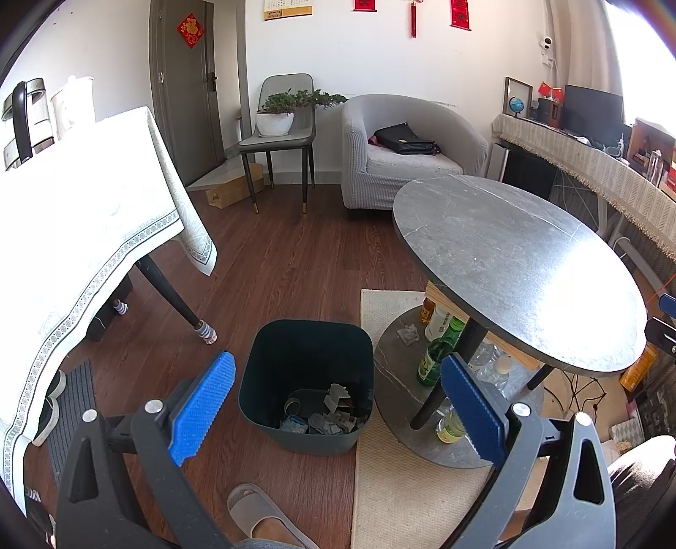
Prompt: Where in the image do you see a beige rug, and how far from the camera (in inches)?
Response: <414, 486>, 18 in

Prompt: Where along the depth axis is the surface at <546, 362>, counting from the camera in inches? Roughly is fine.
Response: About 6 in from the camera.

Prompt: Give a pixel on a grey armchair, and its distance along the optical axis in inches.
Response: <406, 152>, 46 in

Prompt: Distance of the dark teal bin from the lens in inches? Roughly is fine.
Response: It's about 25 in away.

